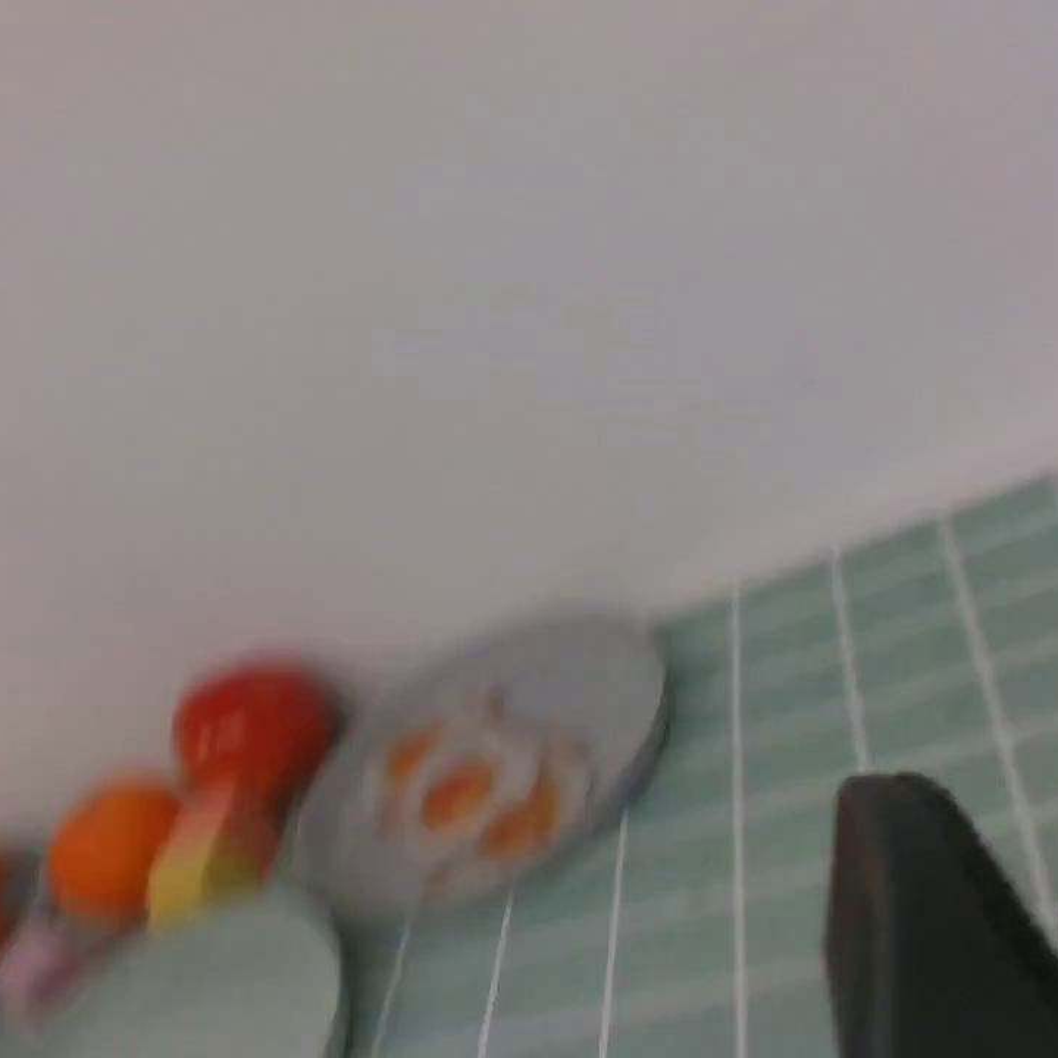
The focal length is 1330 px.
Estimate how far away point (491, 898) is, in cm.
52.6
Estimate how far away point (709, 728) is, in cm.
54.5
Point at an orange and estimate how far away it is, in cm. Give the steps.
Position in the image: (112, 835)
Opposite edges: (85, 916), (130, 779)
Size in the image = √((130 − 85)² + (916 − 779)²) = 144 px
Physical size ≈ 6.7 cm
Depth = focal length × physical size / size in the image = 1330 × 6.7 / 144 = 61.9 cm
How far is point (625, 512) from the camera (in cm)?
60.9
